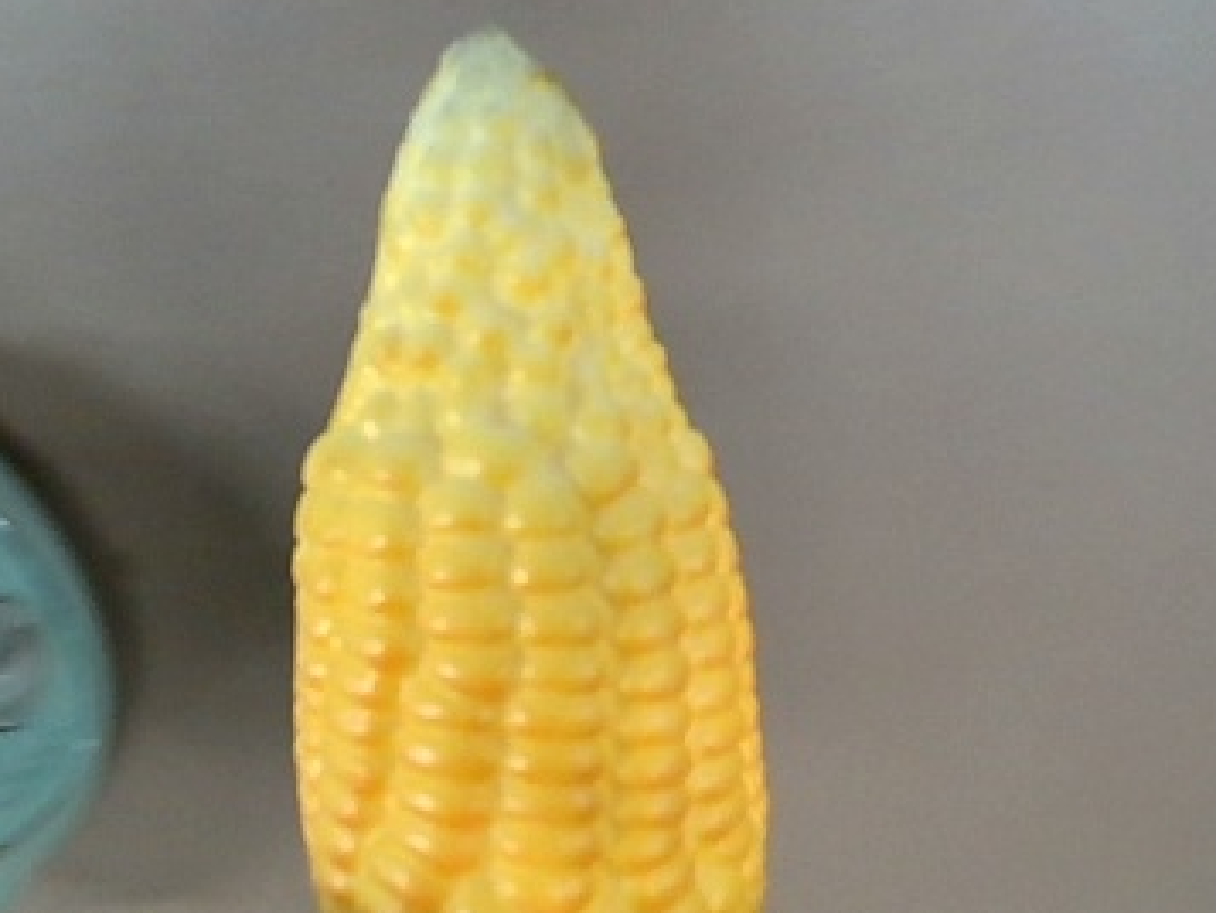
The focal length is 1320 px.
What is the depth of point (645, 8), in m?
0.381
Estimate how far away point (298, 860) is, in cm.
53.2
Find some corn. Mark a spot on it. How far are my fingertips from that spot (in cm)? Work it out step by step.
Where the fingertips would meet: at (568, 904), depth ≈ 16.4 cm
Corn: at (522, 700), depth ≈ 11.7 cm
Ahead = object depth - fingertip depth = 11.7 - 16.4 = -4.7 cm
Right of the fingertips ≈ -0.1 cm
Down from the fingertips ≈ -3.5 cm
Distance = √(ahead² + right² + down²) = √((-4.7)² + (-0.1)² + (-3.5)²) = 5.9 cm
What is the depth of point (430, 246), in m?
0.117
